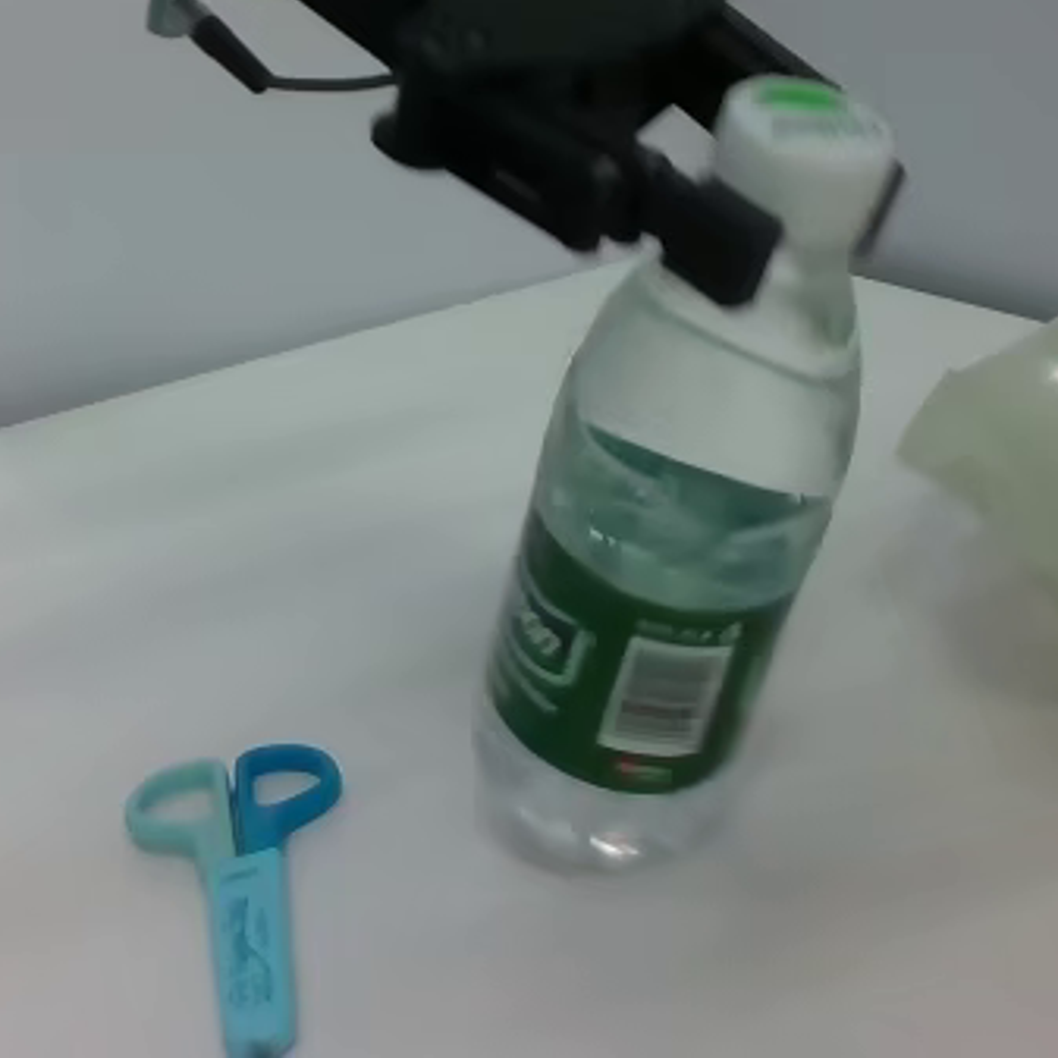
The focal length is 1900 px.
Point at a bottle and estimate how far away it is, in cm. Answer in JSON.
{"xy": [698, 447], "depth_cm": 36.7}
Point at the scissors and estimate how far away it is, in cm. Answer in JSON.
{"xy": [237, 839], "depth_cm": 45.7}
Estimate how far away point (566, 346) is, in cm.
84.9
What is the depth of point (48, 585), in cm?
65.9
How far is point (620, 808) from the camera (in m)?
0.414
